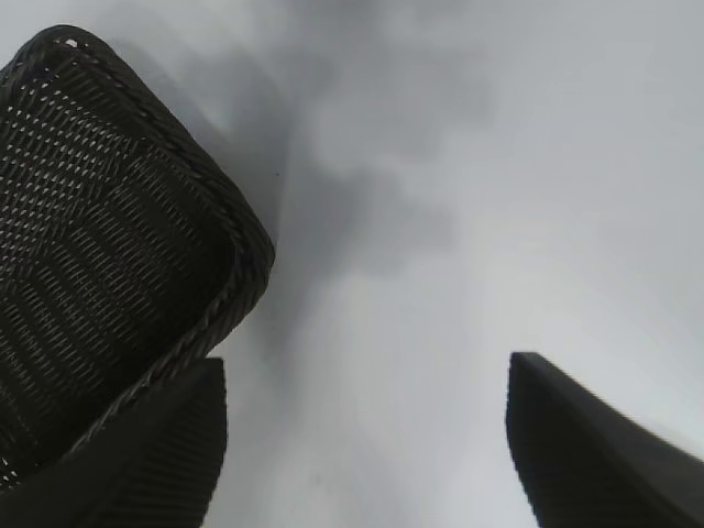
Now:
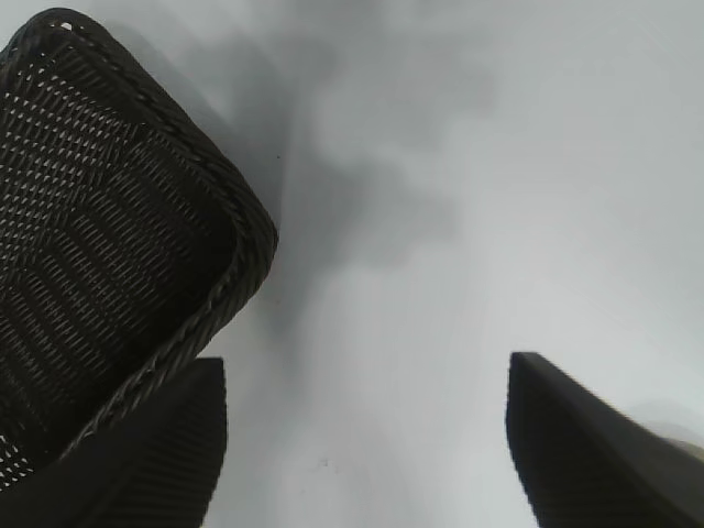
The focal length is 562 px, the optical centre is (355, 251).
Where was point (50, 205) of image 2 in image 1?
[48, 217]
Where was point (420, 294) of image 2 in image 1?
[417, 305]
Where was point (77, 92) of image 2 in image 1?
[79, 107]
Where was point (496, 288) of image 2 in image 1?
[494, 300]
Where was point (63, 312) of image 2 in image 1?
[57, 325]
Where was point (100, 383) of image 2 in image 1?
[93, 397]
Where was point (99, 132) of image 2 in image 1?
[99, 146]
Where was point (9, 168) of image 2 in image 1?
[9, 181]
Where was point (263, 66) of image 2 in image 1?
[261, 80]
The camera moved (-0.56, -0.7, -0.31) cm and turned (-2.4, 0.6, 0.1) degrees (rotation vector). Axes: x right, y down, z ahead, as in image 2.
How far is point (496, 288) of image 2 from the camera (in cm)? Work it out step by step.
Same point in image 1: (494, 300)
Lens distortion: small
Without the rotation = (494, 300) rotated by (2.4, -0.6, -0.1) degrees = (487, 276)
Shift in y = 276 - 288 = -12 px
Pixels from centre = 276 - 251 = 25 px
Depth = (focal length * move down - pixels from centre * move ahead) / shift = (562 * (-0.7) - 25 * (-0.31)) / (-12) = (-393.4 - (-7.75)) / (-12) = -385.65 / (-12) = 32.1 cm
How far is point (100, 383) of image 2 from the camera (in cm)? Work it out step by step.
Same point in image 1: (93, 397)
Lens distortion: small
Without the rotation = (93, 397) rotated by (2.4, -0.6, -0.1) degrees = (89, 373)
Shift in x = 89 - 100 = -11 px
Pixels from centre = 89 - 355 = -266 px
Depth = (focal length * move right - pixels from centre * move ahead) / shift = (562 * (-0.56) - (-266) * (-0.31)) / (-11) = (-314.72 - 82.46) / (-11) = -397.18 / (-11) = 36.1 cm
